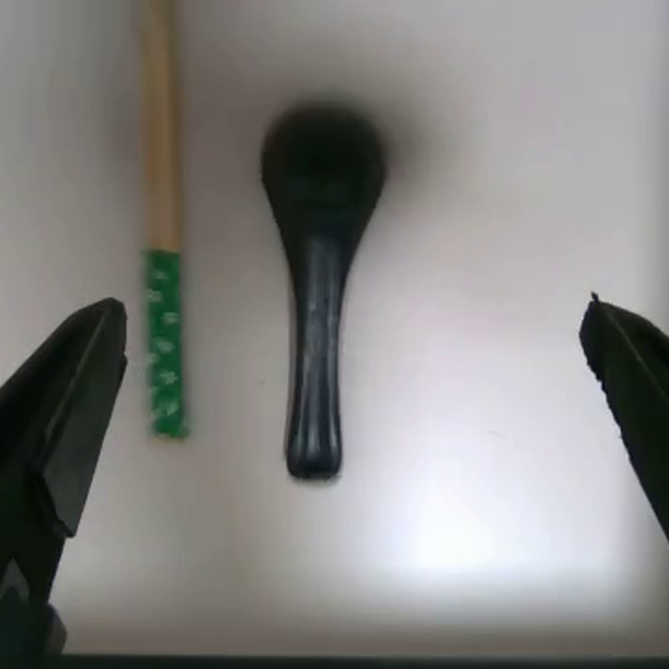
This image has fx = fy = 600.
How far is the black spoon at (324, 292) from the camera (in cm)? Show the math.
Actual size ≈ 14.7 cm
Endpoints: (324, 103), (324, 480)
Size in pixels = 480 - 103 = 377 px
Depth = focal length * actual size / size in pixels = 600 * 14.7 / 377 = 23.4 cm
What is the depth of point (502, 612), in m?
0.276
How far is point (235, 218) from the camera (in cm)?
23.8
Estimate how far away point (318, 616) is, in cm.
27.5
